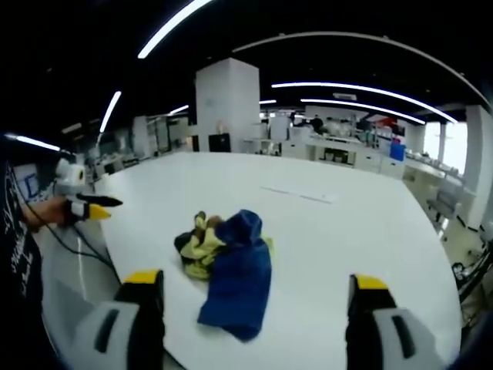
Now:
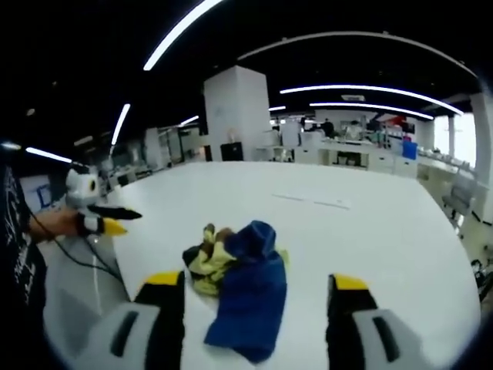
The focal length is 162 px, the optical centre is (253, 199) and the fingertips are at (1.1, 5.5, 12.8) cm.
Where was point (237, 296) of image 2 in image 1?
[226, 279]
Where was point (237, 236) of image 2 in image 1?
[226, 223]
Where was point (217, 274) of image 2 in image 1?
[208, 259]
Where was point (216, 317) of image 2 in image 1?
[206, 299]
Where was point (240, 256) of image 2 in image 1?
[229, 242]
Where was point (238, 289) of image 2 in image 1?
[227, 273]
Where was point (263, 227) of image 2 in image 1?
[251, 215]
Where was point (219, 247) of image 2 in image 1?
[210, 233]
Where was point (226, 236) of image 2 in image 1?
[216, 223]
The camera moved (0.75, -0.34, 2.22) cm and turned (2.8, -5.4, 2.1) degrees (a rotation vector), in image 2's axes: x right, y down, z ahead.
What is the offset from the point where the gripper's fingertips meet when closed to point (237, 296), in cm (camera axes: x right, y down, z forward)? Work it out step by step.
Same point in image 1: (226, 279)
Lens distortion: too large to triangulate
Estimated depth: about 21.6 cm
Right of the camera: about -2.5 cm
Down from the camera: about 15.0 cm
Offset = (right, down, depth) - fingertips = (-2.5, 15.0, 21.6) - (1.1, 5.5, 12.8) = (-3.6, 9.5, 8.8) cm
Between the fingers? no
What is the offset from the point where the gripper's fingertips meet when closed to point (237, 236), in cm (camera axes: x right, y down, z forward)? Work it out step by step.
Same point in image 1: (226, 223)
Lens distortion: small
With the camera's turn undone = (226, 223) rotated by (-2.8, 5.4, -2.1) degrees = (242, 232)
Shift in x = 242 - 237 = 5 px, too small to triangulate
Estimated depth: about 26.8 cm
Right of the camera: about -2.8 cm
Down from the camera: about 6.3 cm
Offset = (right, down, depth) - fingertips = (-2.8, 6.3, 26.8) - (1.1, 5.5, 12.8) = (-3.9, 0.8, 14.0) cm
Between the fingers? no
